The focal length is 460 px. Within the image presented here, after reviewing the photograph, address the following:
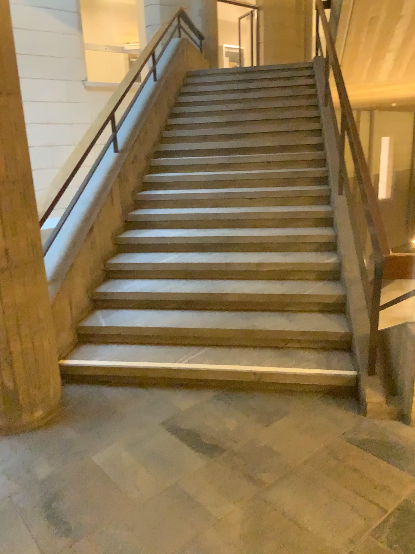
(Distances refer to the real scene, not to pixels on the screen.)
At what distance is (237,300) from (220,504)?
1.69 metres

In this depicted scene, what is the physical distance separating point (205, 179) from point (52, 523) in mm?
3502

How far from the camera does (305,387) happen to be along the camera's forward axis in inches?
113

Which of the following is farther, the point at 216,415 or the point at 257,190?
the point at 257,190

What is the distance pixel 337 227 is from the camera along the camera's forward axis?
12.6ft

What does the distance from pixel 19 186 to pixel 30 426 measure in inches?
52.2

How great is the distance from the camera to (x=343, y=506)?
1969mm

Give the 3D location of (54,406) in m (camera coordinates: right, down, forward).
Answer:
(-0.90, 0.80, 2.71)

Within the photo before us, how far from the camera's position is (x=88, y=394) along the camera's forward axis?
2.94m

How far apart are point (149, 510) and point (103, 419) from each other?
776 millimetres

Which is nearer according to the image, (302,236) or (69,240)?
(69,240)

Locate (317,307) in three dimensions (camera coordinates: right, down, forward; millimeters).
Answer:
(818, 268, 3389)

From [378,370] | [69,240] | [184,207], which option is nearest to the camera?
[378,370]

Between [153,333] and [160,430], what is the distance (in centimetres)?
87

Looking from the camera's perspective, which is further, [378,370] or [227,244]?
[227,244]

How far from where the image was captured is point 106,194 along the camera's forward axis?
13.3ft

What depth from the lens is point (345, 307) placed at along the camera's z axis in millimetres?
3338

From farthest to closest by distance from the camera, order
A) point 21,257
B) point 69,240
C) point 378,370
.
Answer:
1. point 69,240
2. point 378,370
3. point 21,257

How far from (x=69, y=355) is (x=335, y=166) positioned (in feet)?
8.95

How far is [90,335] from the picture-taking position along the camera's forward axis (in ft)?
11.1

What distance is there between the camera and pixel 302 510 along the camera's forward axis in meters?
1.95

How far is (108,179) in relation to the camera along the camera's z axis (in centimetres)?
416

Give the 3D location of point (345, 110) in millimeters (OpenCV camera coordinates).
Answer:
(1202, -1384, 3975)
